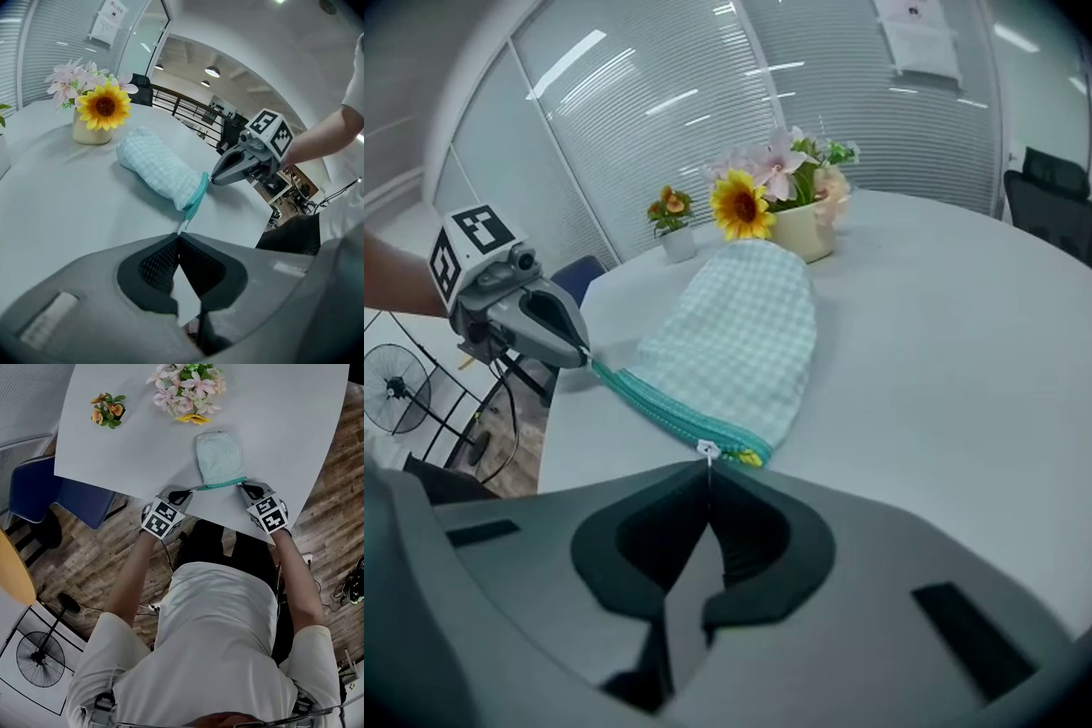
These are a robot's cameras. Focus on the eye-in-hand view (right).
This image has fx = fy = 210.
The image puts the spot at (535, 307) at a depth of 18 centimetres.
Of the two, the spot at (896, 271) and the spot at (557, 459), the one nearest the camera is the spot at (557, 459).
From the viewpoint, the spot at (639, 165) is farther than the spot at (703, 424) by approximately 66 centimetres.
